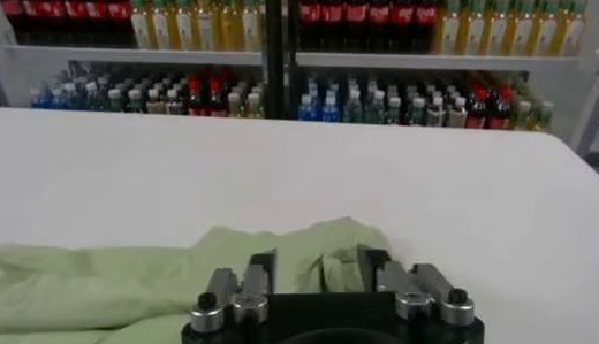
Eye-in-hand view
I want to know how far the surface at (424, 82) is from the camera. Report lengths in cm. About 141.7 centimeters.
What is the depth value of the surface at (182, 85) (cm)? Roughly 138.3 centimeters from the viewpoint.
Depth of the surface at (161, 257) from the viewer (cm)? Depth: 31.4 centimeters.
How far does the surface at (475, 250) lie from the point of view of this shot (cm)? 33.8 centimeters or so.
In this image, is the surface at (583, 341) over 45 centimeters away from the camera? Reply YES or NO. NO
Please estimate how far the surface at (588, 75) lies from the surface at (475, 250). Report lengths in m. I'd say 1.132 meters.
